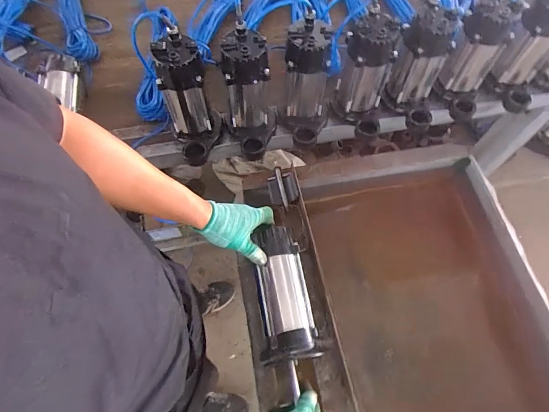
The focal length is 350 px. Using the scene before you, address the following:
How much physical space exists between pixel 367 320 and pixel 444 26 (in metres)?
0.65

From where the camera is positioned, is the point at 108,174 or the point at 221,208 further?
the point at 221,208

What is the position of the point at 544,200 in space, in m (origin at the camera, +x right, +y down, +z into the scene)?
(1.146, -0.022, 1.497)

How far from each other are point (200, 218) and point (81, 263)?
256mm

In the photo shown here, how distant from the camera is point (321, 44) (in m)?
0.66

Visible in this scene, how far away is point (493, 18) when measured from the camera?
2.336 feet

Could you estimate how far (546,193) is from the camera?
150.0 cm

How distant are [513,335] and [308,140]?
623 millimetres

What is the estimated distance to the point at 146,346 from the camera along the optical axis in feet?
1.23

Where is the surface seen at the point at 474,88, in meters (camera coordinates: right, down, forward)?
(0.488, -0.286, 0.861)

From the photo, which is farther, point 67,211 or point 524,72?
point 524,72

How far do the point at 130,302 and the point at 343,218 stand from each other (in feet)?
2.23

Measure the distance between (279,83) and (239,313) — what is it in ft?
2.99

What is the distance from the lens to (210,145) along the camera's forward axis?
0.80 m

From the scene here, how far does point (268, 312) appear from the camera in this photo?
598 mm

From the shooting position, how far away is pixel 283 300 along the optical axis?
0.61m

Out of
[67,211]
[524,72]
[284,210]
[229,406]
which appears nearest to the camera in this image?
[67,211]

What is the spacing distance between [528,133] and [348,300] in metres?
0.76

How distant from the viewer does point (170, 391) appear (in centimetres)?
44.5

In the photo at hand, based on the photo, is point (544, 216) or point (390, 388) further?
point (544, 216)

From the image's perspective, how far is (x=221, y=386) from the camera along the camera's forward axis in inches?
50.40

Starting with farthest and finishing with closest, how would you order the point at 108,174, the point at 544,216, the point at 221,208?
1. the point at 544,216
2. the point at 221,208
3. the point at 108,174

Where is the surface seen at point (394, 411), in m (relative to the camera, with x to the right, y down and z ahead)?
(0.257, 0.442, 0.757)
